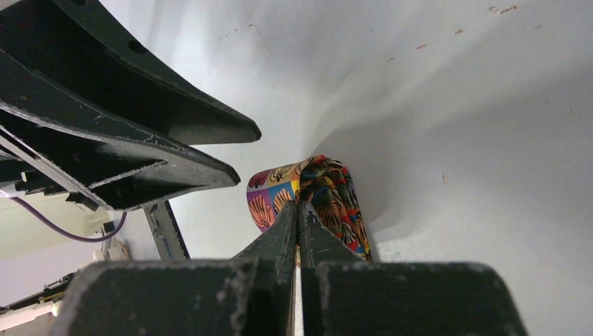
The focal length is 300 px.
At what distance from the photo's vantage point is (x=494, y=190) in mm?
117

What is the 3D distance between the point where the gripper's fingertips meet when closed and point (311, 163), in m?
0.021

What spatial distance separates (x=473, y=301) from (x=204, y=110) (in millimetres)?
164

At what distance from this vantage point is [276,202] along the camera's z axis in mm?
152

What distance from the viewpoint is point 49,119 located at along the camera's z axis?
12.6cm

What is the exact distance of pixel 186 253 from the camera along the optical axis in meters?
0.419

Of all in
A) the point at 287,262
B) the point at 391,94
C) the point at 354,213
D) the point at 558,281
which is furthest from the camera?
the point at 354,213

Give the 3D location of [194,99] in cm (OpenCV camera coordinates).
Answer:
(-5.7, -3.8, 16.5)

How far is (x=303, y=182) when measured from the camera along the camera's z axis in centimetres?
14.5

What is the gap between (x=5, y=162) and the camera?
0.222 metres

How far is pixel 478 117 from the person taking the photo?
11.7 cm

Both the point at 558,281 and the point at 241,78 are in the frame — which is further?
the point at 241,78

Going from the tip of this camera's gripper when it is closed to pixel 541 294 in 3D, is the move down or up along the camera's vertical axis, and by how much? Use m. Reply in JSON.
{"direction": "down", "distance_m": 0.030}

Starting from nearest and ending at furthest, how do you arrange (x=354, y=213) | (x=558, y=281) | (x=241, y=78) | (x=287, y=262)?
(x=287, y=262) → (x=558, y=281) → (x=354, y=213) → (x=241, y=78)

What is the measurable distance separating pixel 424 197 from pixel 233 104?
17.0cm

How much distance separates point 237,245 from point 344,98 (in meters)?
0.195

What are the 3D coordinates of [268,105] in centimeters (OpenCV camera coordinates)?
(-2.1, -4.5, 21.4)

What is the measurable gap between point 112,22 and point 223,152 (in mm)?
138

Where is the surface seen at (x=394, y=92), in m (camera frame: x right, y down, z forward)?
(0.045, -0.035, 0.141)

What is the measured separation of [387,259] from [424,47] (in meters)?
0.107

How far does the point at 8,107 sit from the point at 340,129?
0.488 feet

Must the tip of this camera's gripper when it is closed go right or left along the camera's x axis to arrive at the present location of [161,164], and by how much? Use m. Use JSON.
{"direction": "left", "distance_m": 0.068}

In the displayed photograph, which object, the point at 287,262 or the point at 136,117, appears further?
the point at 136,117

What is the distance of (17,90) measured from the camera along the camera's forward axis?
12.3 cm

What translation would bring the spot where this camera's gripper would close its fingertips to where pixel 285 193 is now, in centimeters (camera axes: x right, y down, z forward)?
(-0.6, -0.6, -0.3)

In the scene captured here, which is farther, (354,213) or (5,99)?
(354,213)

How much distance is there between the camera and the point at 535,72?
10.1 centimetres
